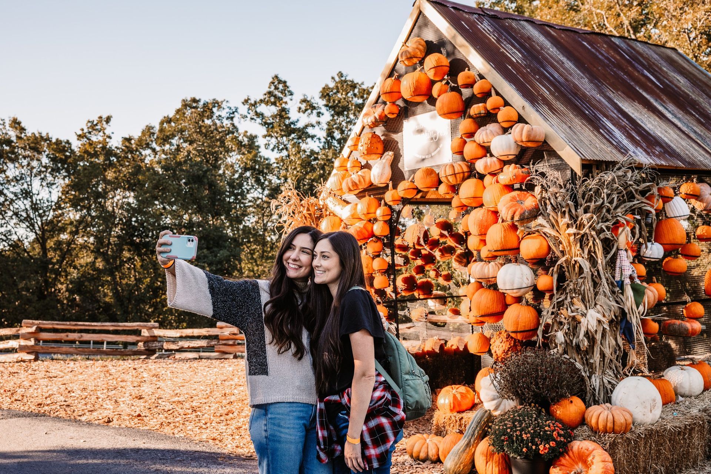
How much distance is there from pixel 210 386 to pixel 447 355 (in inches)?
166

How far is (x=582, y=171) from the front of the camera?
523 cm

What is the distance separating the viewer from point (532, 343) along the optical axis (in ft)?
19.1

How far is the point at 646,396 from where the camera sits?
4.99 meters

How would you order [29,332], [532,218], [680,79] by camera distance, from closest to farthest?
1. [532,218]
2. [680,79]
3. [29,332]

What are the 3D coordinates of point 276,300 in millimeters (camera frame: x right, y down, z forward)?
(-362, 291, 2787)

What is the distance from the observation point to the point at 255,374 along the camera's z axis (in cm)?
271

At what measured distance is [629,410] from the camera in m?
4.92

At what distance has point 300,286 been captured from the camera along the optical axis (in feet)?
9.62

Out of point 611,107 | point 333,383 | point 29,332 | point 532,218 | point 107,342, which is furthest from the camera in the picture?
point 107,342

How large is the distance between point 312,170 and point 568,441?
53.4ft

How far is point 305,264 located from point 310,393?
59 centimetres

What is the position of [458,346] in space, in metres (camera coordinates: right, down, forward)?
(1.43, 1.53, 8.46)

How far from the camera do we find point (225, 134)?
2502 centimetres

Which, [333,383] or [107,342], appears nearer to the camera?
[333,383]

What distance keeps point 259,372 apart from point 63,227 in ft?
72.0

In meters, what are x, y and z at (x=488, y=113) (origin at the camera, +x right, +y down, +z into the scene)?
(1.36, -1.27, 6.19)

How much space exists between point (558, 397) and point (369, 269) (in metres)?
3.55

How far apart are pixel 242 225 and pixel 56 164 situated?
23.1 feet

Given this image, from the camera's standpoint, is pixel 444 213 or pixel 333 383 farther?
pixel 444 213

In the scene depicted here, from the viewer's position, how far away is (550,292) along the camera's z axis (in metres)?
5.42

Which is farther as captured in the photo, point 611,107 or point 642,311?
point 611,107

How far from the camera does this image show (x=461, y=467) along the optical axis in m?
5.14
